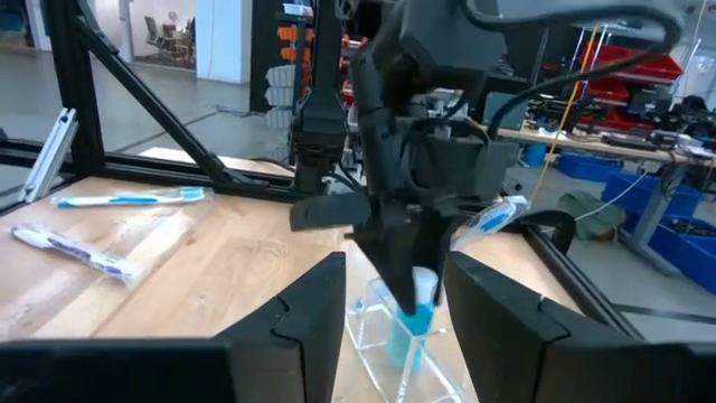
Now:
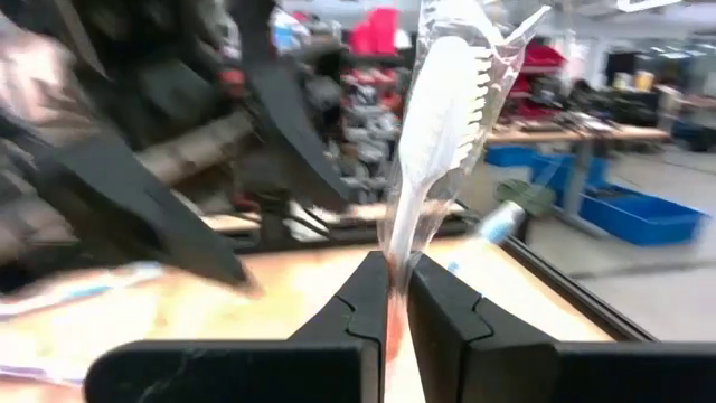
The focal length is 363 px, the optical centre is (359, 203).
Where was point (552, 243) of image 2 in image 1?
[607, 267]
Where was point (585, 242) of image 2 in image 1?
[648, 275]
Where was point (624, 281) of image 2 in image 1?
[684, 326]
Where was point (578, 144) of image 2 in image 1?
[669, 168]
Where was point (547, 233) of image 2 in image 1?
[605, 256]
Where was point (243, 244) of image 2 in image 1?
[279, 191]
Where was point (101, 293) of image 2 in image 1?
[145, 204]
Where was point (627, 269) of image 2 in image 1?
[691, 314]
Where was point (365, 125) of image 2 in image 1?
[434, 106]
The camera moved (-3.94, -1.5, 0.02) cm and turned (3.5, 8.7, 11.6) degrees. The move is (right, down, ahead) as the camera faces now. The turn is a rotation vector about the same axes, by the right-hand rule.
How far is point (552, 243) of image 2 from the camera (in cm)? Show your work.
Match in image 1: (607, 267)
Lens distortion: small
With the camera's turn undone = (607, 267) rotated by (-3.5, -8.7, -11.6) degrees = (544, 241)
Disparity in x = 544 - 552 = -8 px, too small to triangulate
Estimated depth: about 249.8 cm
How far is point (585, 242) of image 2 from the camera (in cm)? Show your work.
Match in image 1: (648, 275)
Lens distortion: small
With the camera's turn undone = (648, 275) rotated by (-3.5, -8.7, -11.6) degrees = (579, 241)
Disparity in x = 579 - 585 = -6 px, too small to triangulate
Estimated depth: about 251.7 cm
